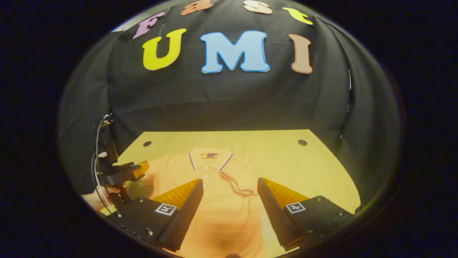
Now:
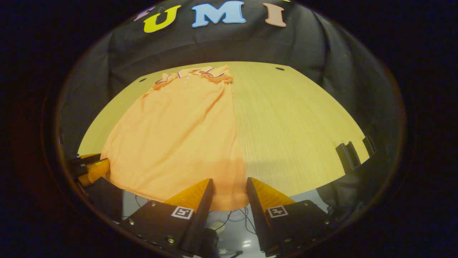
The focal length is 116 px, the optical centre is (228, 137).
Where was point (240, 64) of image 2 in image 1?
[261, 140]
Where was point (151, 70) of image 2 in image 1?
[155, 125]
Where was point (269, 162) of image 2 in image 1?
out of view
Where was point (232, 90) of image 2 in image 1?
[258, 210]
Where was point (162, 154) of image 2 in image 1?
out of view
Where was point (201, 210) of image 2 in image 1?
on the gripper
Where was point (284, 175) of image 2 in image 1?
out of view
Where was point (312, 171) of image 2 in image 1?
out of view
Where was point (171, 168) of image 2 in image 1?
out of view
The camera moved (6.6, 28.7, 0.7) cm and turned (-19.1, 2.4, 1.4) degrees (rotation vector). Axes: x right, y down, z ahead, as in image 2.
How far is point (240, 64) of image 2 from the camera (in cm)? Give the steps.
Match in image 1: (261, 140)
Lens distortion: too large to triangulate
Depth by eye ≈ 52.1 cm
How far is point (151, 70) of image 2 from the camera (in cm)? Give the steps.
Match in image 1: (155, 125)
Lens distortion: too large to triangulate
Depth by eye ≈ 56.8 cm
